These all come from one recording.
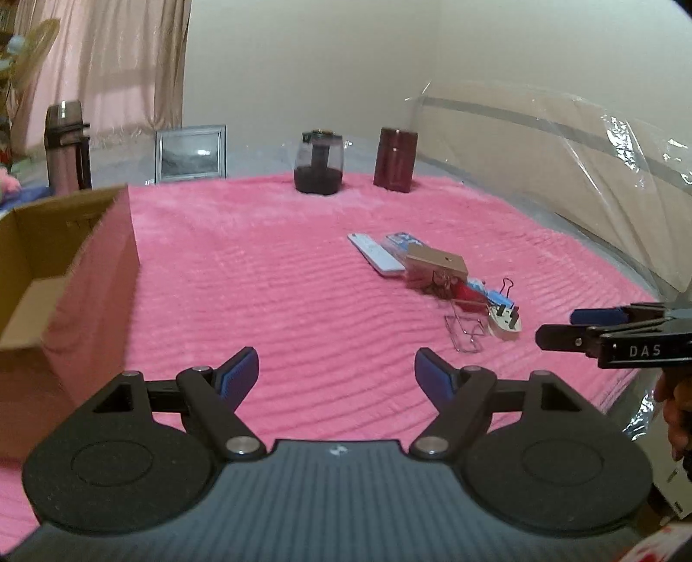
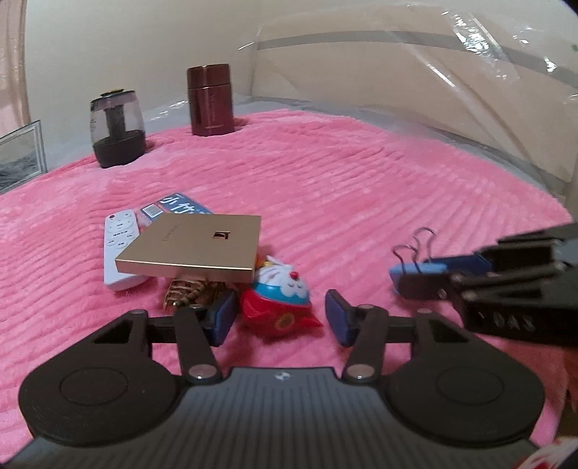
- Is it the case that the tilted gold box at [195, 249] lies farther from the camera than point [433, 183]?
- nope
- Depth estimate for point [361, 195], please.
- 0.330 m
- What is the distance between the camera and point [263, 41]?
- 1.248 m
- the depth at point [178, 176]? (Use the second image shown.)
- 0.377 m
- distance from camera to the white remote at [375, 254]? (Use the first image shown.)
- 0.492 m
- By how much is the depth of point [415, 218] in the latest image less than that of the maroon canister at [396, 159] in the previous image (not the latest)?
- 0.575 m
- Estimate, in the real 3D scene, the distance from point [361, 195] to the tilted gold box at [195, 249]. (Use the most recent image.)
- 0.233 m
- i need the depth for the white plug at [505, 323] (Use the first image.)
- 0.371 m
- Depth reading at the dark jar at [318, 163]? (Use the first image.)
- 0.775 m
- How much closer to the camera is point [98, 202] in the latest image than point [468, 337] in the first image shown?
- 0.062 m
